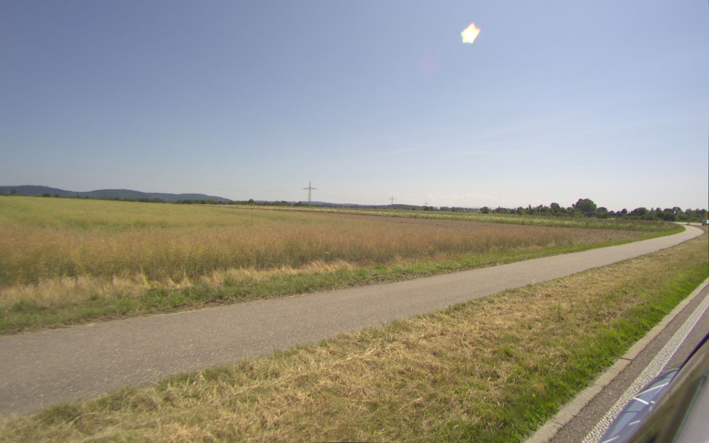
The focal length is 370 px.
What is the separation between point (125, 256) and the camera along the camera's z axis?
27.2 feet

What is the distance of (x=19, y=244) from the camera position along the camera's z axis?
726 cm

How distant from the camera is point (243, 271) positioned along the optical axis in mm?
9215

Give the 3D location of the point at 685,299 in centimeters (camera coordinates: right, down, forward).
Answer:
(642, 152, 701)

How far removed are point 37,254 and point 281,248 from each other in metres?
5.33

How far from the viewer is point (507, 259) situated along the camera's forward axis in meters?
15.3

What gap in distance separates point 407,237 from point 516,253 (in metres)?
6.13

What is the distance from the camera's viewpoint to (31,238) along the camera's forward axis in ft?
25.2

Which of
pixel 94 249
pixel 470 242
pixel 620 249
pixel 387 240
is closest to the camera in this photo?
pixel 94 249

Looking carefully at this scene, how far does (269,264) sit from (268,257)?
1.53 metres

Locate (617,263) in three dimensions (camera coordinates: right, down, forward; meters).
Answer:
(10.53, 1.73, 14.39)

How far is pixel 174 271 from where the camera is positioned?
9.00 meters

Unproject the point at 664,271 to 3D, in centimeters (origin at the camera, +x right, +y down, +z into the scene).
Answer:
(884, 148, 1029)

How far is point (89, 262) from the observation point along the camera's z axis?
7.99 meters

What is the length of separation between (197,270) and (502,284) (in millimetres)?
8152

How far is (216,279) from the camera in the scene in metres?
8.74

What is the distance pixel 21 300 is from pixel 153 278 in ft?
7.60

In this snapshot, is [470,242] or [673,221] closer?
[470,242]

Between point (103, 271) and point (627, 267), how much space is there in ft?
51.9

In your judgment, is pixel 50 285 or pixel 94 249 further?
pixel 94 249

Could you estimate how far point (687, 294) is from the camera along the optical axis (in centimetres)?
741

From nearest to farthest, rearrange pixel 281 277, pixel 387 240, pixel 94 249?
pixel 94 249 < pixel 281 277 < pixel 387 240

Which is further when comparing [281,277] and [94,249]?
[281,277]
